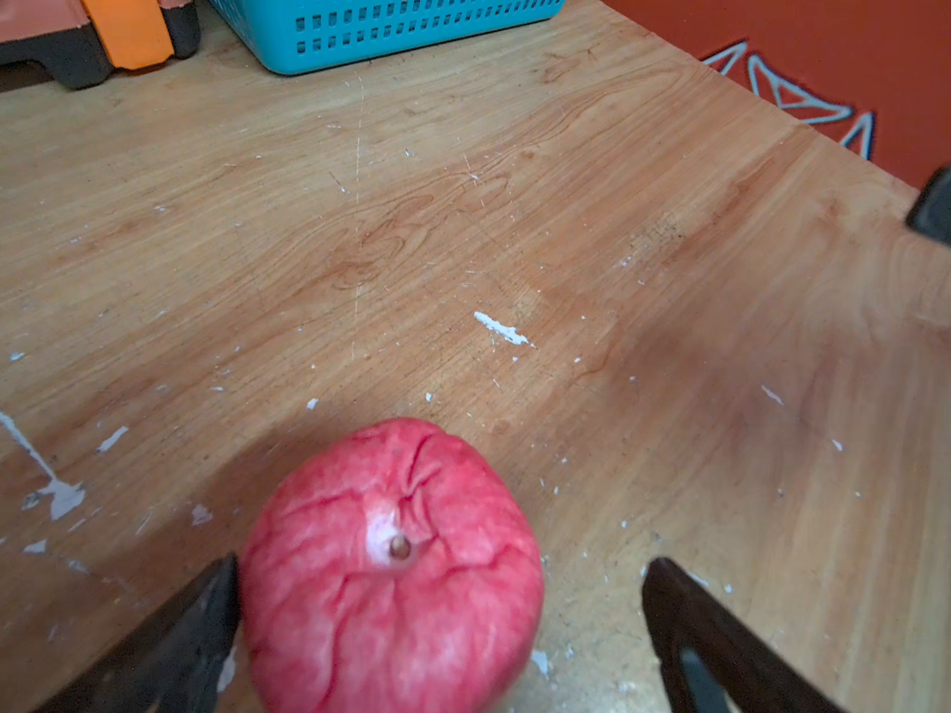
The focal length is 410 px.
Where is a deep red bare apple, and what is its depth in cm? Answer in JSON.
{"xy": [392, 573], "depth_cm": 8.6}
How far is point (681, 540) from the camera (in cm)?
15.8
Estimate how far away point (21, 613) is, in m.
0.117
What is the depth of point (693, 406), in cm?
19.0
